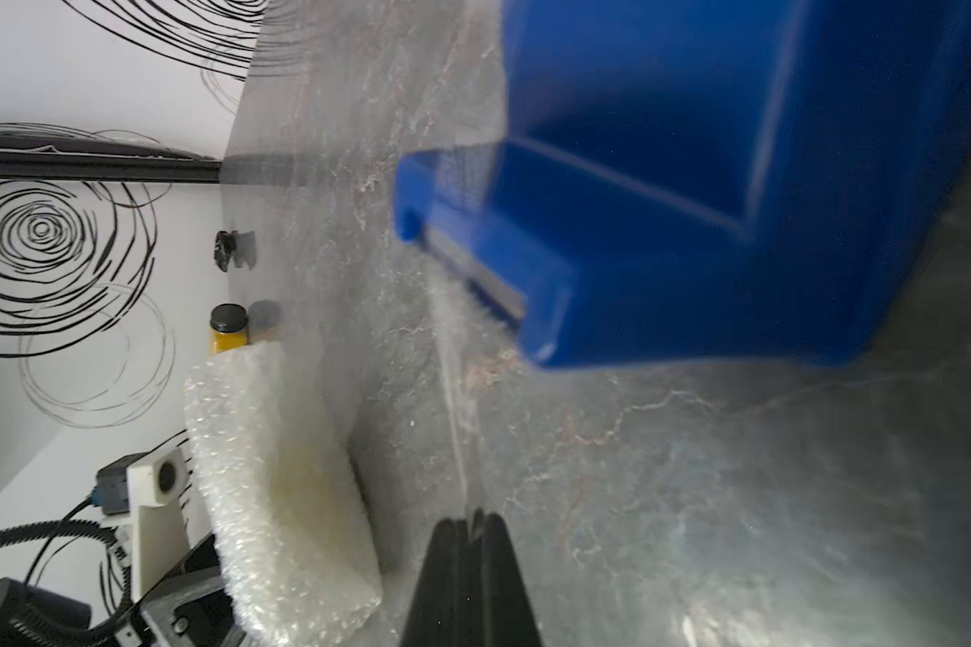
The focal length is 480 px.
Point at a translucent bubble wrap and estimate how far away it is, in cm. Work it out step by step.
Location: (273, 473)
Edges: (215, 534), (360, 499)
Span in pixels = √((360 - 215)² + (534 - 499)²) = 149 px
Actual span ≈ 7.5 cm
Distance from the camera = focal length × actual span / span in pixels = 480 × 7.5 / 149 = 24.2 cm
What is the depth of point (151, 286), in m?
0.780
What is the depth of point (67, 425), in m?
0.698
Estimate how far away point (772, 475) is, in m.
0.096
